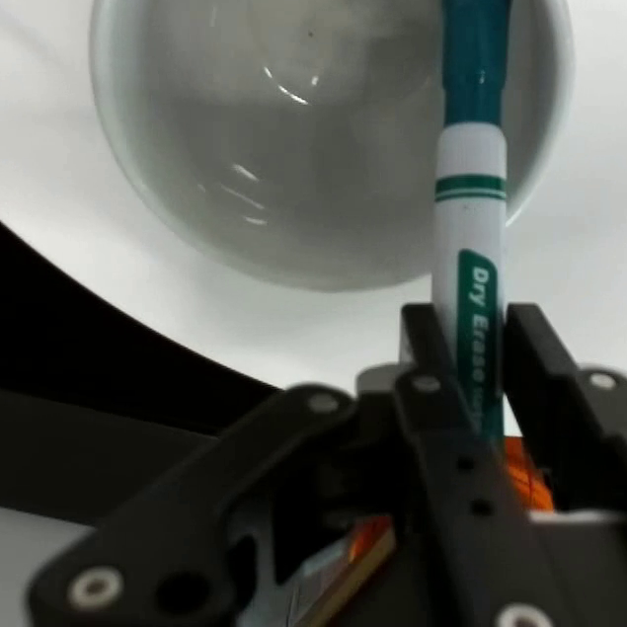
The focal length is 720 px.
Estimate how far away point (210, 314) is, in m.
0.346
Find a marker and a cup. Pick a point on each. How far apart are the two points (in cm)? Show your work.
Marker: at (470, 213), depth ≈ 16.9 cm
Cup: at (268, 23), depth ≈ 25.4 cm
Gap in the image plane ≈ 9.3 cm
Depth gap = 25.4 − 16.9 = 8.5 cm
Total distance = √(gap in the image plane² + depth gap²) = √(9.3² + 8.5²) = 12.6 cm
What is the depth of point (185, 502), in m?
0.096
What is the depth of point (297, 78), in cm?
26.4
